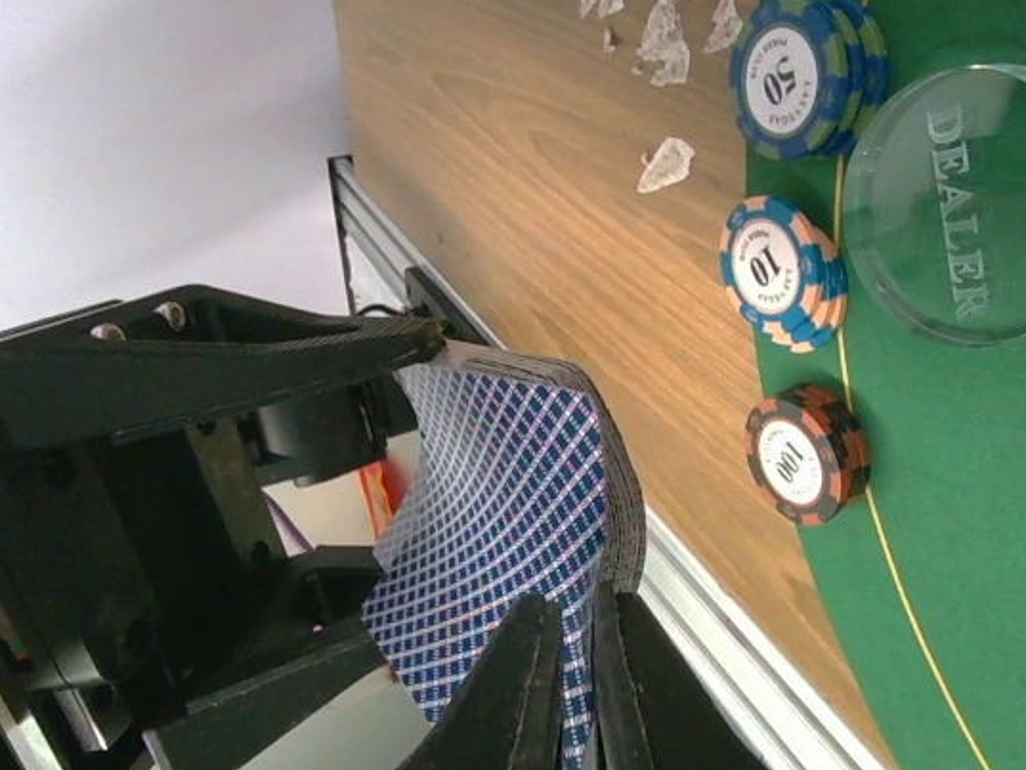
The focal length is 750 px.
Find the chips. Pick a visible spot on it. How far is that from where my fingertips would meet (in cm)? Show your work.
Where the fingertips would meet: pixel (580, 630), depth ≈ 9.6 cm
Chips: pixel (809, 455), depth ≈ 21.4 cm
Forward = object depth − fingertip depth = 21.4 − 9.6 = 11.8 cm
Right of the fingertips ≈ 6.6 cm
Down from the fingertips ≈ -0.9 cm
Straight-line distance = √(forward² + right² + down²) = √(11.8² + 6.6² + (-0.9)²) = 13.6 cm
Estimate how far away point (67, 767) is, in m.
0.16
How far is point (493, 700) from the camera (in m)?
0.07
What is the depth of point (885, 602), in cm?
22.2
